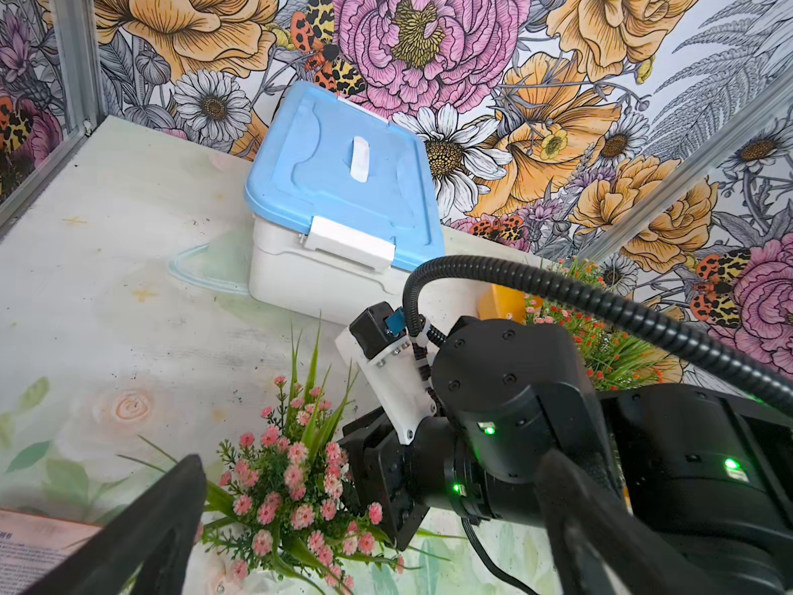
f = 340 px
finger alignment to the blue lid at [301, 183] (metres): left: 0.082 and up: 0.010
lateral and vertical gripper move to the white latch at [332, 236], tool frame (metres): left: 0.046 and down: 0.029
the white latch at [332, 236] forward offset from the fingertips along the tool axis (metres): 0.267
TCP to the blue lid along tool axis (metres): 0.315
